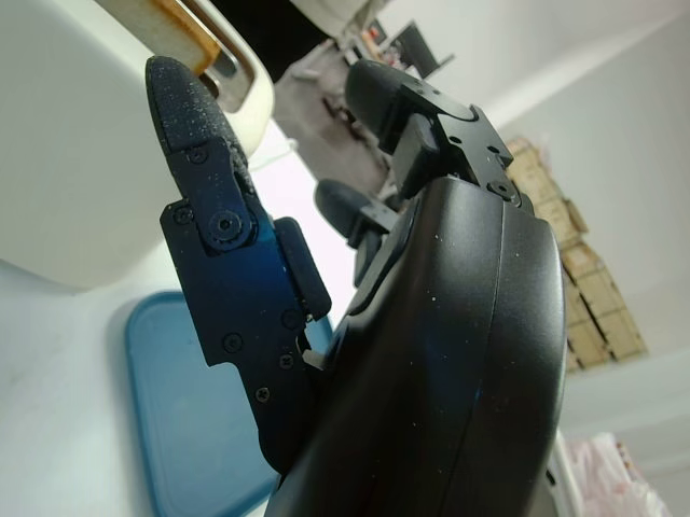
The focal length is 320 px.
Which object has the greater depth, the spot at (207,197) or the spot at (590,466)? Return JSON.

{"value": "spot at (590,466)"}

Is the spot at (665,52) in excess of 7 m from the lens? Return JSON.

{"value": false}

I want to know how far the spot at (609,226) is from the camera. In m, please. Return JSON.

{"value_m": 3.4}

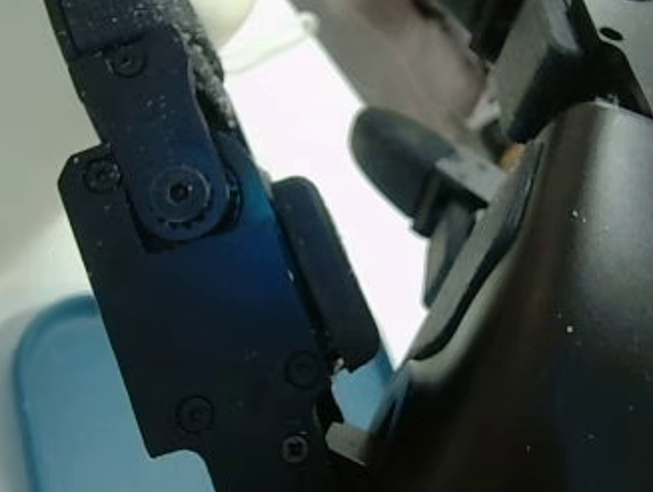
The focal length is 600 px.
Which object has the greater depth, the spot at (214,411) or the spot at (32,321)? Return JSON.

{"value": "spot at (32,321)"}

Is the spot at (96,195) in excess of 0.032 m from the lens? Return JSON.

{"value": true}

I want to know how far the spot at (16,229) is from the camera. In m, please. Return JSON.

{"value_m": 0.2}

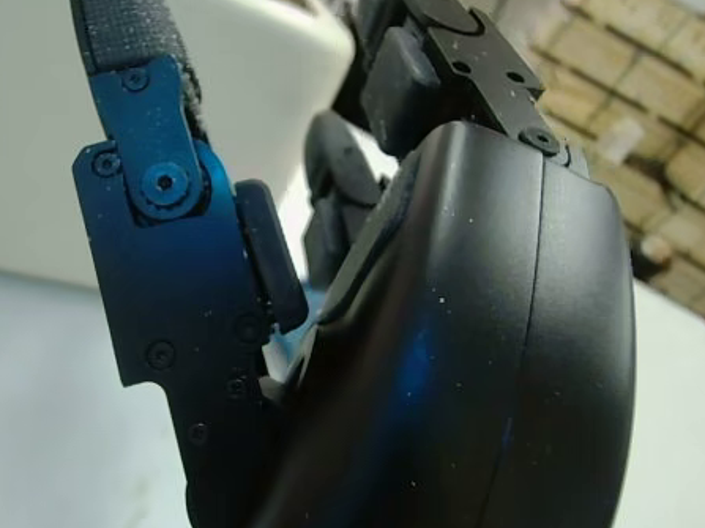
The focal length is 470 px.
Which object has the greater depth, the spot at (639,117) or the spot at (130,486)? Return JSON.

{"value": "spot at (639,117)"}

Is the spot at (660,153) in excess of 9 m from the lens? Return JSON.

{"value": false}

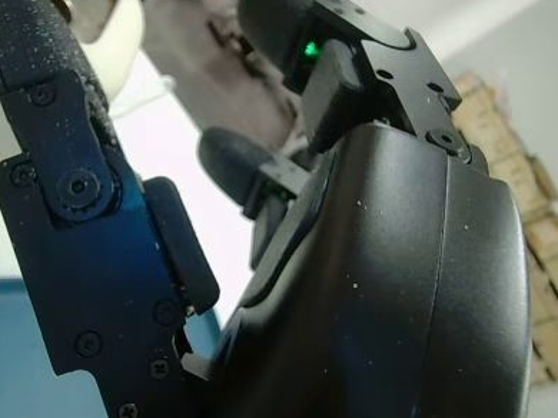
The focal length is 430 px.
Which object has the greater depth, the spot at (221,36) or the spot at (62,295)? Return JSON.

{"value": "spot at (221,36)"}

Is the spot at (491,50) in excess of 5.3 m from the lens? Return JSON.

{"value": false}

